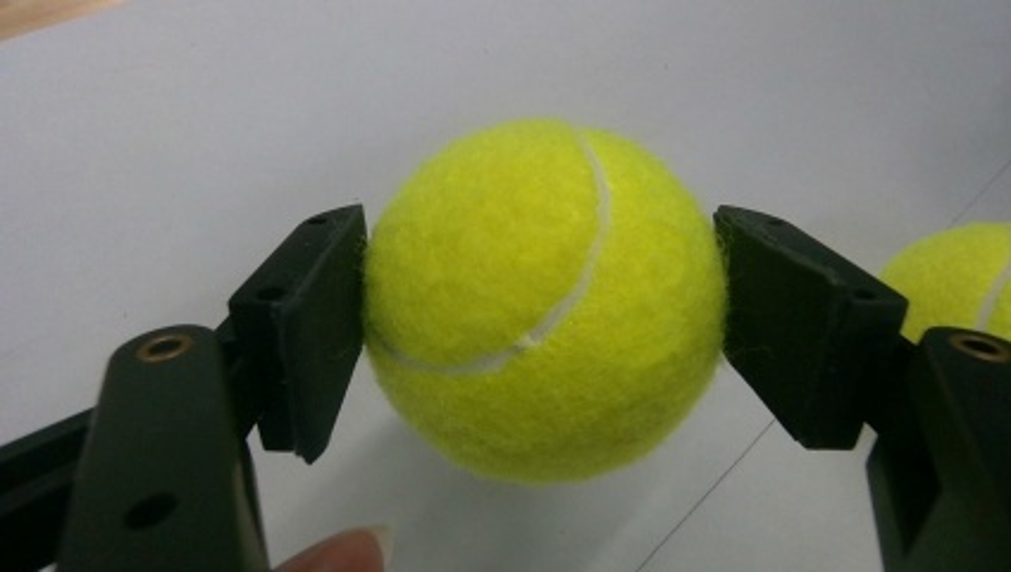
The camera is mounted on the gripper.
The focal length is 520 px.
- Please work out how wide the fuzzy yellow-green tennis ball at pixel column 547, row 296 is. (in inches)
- About 2.6 inches across.
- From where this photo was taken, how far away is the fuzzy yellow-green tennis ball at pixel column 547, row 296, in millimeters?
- 80 millimeters or so.
